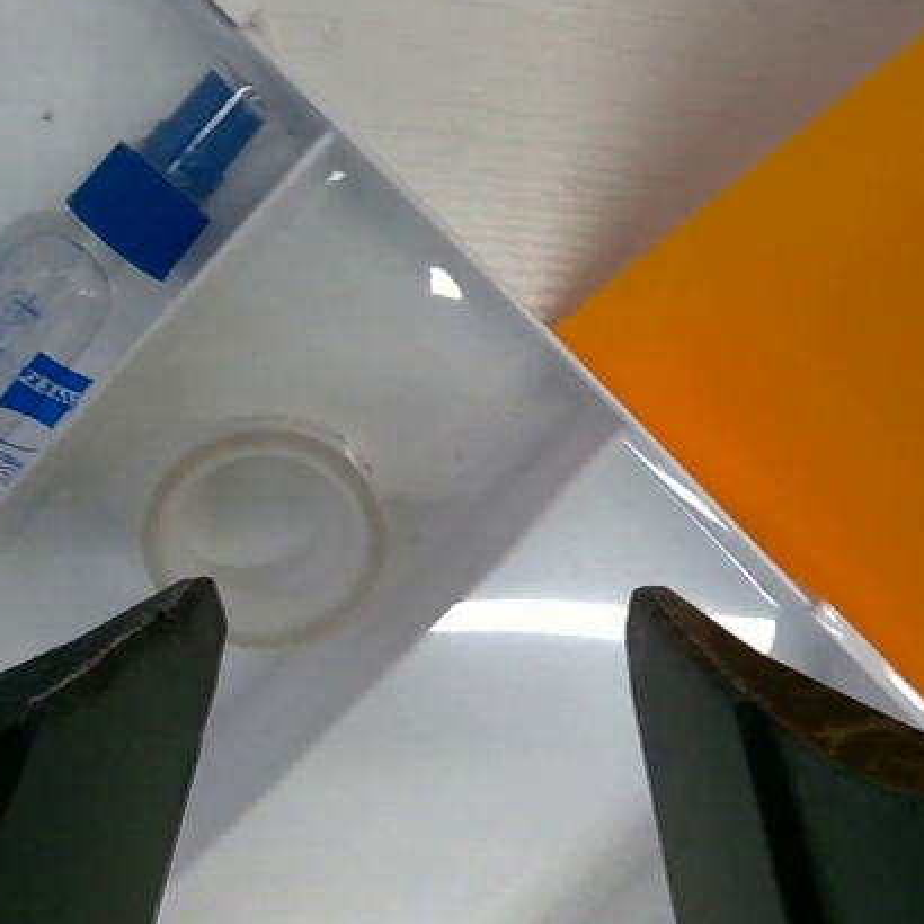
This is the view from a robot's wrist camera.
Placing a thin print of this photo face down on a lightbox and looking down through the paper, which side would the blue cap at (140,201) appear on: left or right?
Right
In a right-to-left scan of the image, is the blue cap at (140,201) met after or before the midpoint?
After
